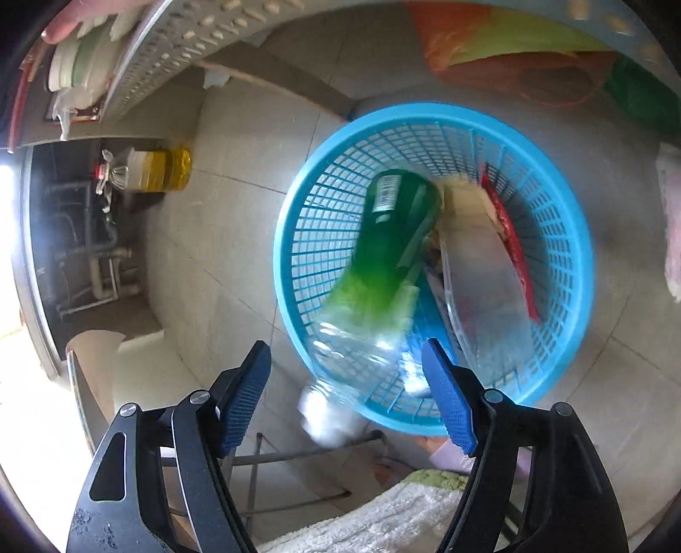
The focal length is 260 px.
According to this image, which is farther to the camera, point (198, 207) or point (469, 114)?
point (198, 207)

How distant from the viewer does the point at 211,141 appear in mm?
592

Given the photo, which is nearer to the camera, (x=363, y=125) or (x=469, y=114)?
(x=469, y=114)

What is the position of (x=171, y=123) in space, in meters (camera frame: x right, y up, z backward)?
(-0.554, 0.499, -0.568)

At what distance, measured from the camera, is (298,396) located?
1.901 ft

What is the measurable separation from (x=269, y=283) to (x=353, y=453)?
428 mm

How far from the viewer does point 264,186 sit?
0.52 metres

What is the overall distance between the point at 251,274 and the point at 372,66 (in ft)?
1.69

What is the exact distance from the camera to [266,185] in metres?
0.52

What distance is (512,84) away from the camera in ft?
0.77

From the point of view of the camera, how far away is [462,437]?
0.07 metres

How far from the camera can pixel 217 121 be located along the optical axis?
22.26 inches

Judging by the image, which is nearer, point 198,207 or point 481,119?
point 481,119

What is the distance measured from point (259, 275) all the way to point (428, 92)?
1.663 ft

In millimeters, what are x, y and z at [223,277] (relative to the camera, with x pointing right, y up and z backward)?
(-339, 16, -656)

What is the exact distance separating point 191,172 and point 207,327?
50.4 centimetres

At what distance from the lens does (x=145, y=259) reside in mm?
1012
